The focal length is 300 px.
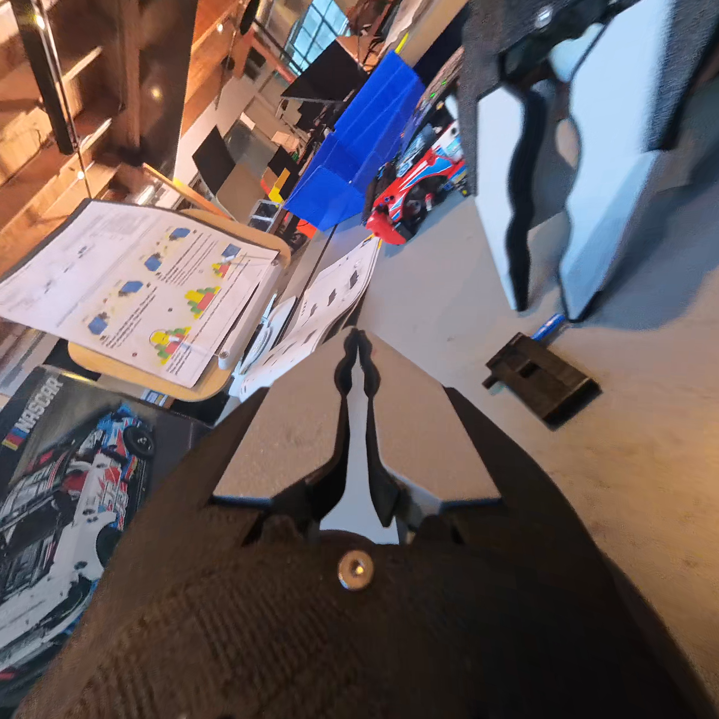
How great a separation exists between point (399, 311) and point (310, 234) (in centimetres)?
354.5

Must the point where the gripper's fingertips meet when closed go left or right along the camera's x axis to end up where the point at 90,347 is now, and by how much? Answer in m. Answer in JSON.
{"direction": "left", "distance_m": 0.394}

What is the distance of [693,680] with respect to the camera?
0.075 m

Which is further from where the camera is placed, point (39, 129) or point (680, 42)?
point (39, 129)

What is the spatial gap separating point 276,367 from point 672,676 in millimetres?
326

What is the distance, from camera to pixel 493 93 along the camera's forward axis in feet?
0.445

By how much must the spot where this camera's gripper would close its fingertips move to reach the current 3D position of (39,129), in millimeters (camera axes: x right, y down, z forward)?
(-4182, -2998, 3790)

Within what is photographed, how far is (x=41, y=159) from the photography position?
419.1 centimetres

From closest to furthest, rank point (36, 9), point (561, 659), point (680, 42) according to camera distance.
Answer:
point (561, 659) → point (680, 42) → point (36, 9)

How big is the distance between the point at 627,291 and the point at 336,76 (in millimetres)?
1074

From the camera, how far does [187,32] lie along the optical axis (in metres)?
3.742

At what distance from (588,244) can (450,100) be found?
0.689 ft

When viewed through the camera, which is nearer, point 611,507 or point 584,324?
point 611,507

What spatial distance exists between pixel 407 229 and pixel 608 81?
0.734ft

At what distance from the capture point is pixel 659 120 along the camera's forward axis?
0.092 m

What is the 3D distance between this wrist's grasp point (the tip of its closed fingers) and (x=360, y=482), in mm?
109

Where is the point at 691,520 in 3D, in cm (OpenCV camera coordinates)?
(9.6, 4.6, 8.7)

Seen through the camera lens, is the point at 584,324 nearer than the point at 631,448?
No

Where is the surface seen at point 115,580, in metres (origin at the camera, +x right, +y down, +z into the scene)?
(-0.042, 0.038, 0.052)

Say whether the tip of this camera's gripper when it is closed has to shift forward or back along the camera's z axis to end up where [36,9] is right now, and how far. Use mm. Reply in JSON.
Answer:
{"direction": "forward", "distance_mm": 2422}

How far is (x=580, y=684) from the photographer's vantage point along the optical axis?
1.54 inches

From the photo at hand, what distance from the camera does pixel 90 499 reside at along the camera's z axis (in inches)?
16.67

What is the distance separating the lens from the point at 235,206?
1.863m

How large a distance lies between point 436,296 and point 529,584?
0.692 ft

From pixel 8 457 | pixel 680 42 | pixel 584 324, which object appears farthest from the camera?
pixel 8 457

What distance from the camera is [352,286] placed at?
0.391 m

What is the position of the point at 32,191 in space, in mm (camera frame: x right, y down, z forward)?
(-4448, -2281, 4097)
